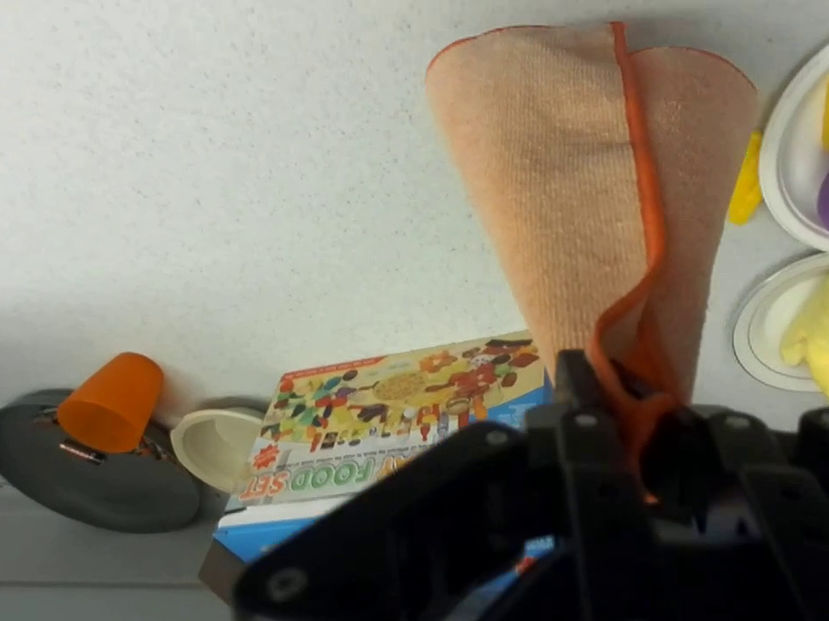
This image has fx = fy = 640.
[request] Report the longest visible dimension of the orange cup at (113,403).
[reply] 10.1 centimetres
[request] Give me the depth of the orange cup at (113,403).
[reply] 60.6 centimetres
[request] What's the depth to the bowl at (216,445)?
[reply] 72.5 centimetres
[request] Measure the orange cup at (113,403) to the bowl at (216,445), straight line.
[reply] 14.4 centimetres
